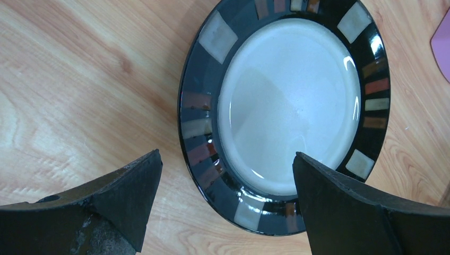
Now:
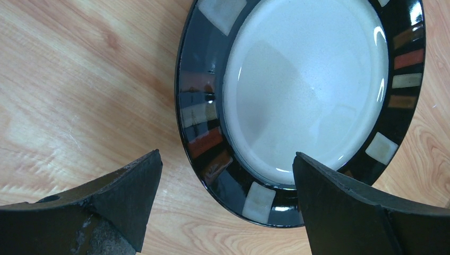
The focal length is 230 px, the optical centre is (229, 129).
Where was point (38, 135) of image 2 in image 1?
[57, 144]
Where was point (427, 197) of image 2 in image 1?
hidden
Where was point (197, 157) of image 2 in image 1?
[194, 165]
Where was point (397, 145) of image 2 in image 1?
[374, 161]
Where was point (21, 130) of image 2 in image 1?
[44, 139]
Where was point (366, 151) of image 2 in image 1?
[346, 166]
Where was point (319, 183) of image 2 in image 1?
on the gripper
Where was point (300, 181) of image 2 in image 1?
on the gripper
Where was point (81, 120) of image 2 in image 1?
[96, 131]
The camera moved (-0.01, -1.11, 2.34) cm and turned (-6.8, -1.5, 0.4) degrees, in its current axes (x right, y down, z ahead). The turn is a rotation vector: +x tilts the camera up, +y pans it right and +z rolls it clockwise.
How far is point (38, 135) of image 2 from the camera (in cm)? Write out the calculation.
Match in image 1: (57, 144)
Lens distortion: small
With the camera's turn undone = (57, 144) rotated by (6.8, 1.5, -0.4) degrees = (66, 118)
Shift in x = 66 - 38 = 28 px
Pixels from centre = 66 - 229 = -163 px
Depth = (focal length · move right - pixels from centre · move ahead) / shift = (230 · (-0.01) - (-163) · 2.34) / 28 = (-2.3 - (-381.42)) / 28 = 379.12 / 28 = 13.5 cm
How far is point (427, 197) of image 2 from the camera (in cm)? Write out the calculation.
Match in image 1: hidden, so can't triangulate
Depth ≈ 31.7 cm
